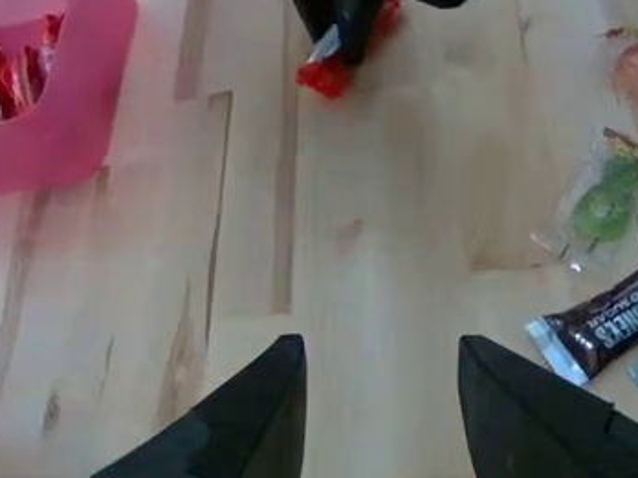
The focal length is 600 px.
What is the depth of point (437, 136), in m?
0.32
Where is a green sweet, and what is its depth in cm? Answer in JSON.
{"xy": [604, 213], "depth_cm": 27.6}
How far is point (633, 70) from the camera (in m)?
0.30
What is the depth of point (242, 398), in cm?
7.8
